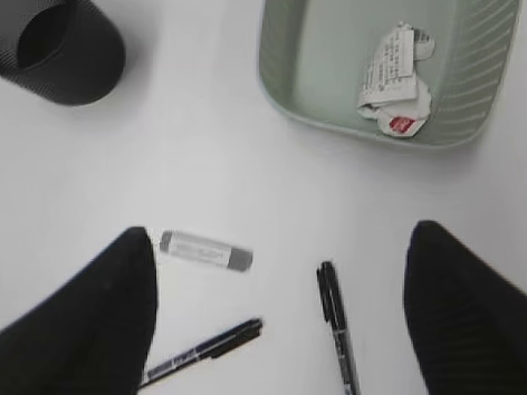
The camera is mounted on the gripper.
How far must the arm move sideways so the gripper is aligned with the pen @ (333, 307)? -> Best guess: 1.5 inches right.
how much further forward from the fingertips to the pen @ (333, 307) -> I'd say 8.3 inches.
